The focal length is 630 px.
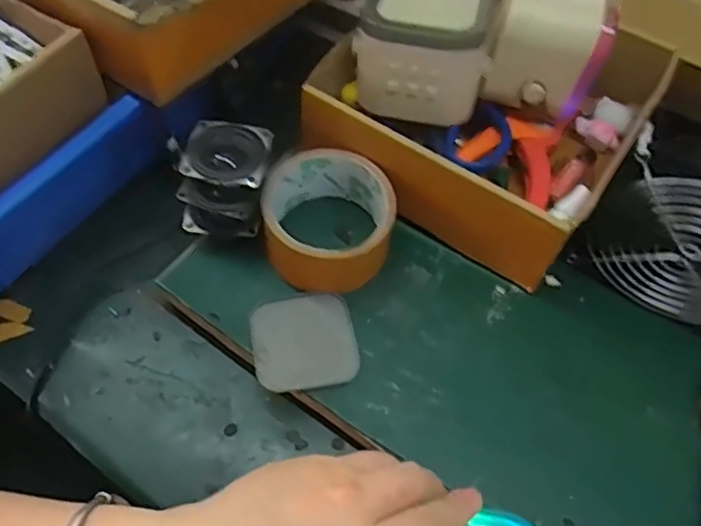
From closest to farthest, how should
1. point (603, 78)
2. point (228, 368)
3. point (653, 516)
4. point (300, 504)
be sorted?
1. point (300, 504)
2. point (653, 516)
3. point (228, 368)
4. point (603, 78)

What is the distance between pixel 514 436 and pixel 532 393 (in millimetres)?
31

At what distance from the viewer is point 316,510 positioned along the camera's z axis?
0.259 meters

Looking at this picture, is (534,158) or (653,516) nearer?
(653,516)

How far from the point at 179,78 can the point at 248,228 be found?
0.116 meters

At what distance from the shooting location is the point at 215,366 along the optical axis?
16.63 inches

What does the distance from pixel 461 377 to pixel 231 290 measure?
16.0 cm

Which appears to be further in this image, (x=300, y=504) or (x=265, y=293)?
(x=265, y=293)

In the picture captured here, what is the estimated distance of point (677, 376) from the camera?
40.6cm

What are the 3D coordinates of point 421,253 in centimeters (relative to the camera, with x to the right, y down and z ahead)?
(4.9, -0.7, 44.5)

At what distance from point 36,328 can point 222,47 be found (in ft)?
0.783

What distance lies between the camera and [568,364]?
40.9cm

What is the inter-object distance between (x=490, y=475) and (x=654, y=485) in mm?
93

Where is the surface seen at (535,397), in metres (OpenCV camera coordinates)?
(0.115, 0.083, 0.398)

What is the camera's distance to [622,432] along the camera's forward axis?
0.386m

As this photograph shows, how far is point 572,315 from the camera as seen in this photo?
429 mm

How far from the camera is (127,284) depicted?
45.1 centimetres

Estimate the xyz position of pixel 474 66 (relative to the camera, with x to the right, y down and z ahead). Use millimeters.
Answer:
(83, -132, 427)

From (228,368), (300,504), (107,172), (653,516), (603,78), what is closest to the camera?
(300,504)

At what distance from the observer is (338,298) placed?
1.389 ft

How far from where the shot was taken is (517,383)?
0.402 m

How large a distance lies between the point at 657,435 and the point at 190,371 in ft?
0.966
